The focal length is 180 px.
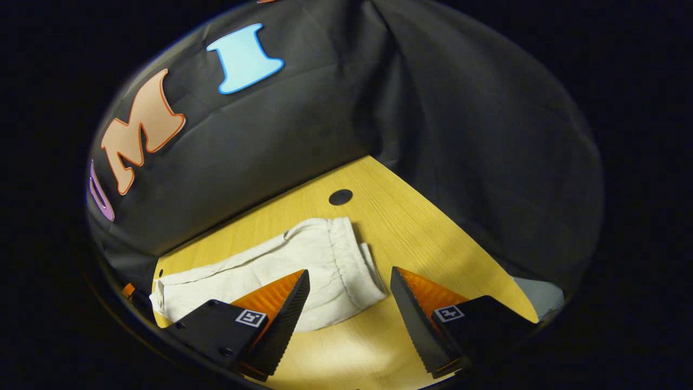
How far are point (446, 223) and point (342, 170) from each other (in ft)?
1.08

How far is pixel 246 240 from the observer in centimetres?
35.9

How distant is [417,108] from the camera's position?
1.427ft

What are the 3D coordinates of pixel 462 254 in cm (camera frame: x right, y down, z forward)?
(16.2, 8.6, 19.2)

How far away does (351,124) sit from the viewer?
0.42 meters

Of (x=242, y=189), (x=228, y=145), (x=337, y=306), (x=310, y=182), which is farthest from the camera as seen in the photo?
(x=310, y=182)

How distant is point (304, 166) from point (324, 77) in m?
0.27

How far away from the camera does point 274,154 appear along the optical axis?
1.280 ft

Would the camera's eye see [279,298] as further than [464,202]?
No

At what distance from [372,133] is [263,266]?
0.47 metres

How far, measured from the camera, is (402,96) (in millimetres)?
406

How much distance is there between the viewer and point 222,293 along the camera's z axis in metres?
0.23

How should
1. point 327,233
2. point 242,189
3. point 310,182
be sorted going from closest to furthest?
point 327,233, point 242,189, point 310,182

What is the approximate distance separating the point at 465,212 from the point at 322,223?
0.52 m

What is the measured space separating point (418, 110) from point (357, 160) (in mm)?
271

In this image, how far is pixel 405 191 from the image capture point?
0.34 m

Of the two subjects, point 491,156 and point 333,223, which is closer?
point 333,223

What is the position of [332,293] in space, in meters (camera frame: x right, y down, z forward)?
(-0.019, 0.141, 0.199)

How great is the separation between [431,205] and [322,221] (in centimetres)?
19.7

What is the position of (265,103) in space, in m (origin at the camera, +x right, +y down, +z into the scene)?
(-0.187, -0.251, 0.304)

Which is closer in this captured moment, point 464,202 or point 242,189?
point 242,189

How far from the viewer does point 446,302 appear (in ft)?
0.24

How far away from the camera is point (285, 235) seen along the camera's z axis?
0.29 meters
